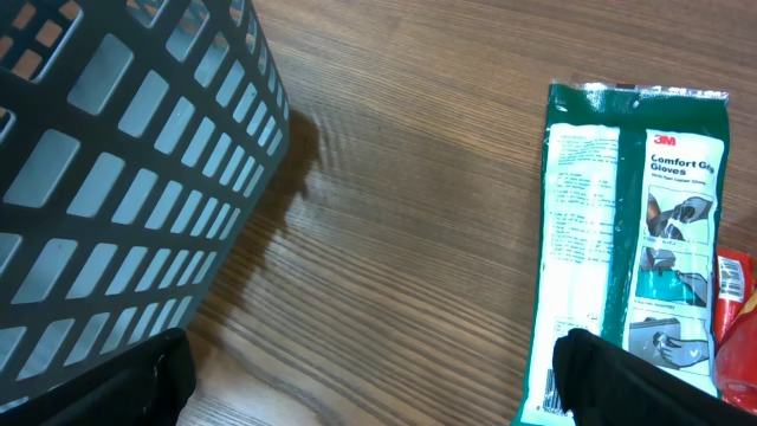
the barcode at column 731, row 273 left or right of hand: Right.
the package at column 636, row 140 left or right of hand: Right.
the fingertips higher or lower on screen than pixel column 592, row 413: Higher.
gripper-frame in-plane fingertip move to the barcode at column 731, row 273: 26.2 cm right and 9.2 cm down.
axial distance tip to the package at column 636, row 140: 22.7 cm.
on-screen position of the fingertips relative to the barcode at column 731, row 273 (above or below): Below.
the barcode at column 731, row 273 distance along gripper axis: 16.4 cm.
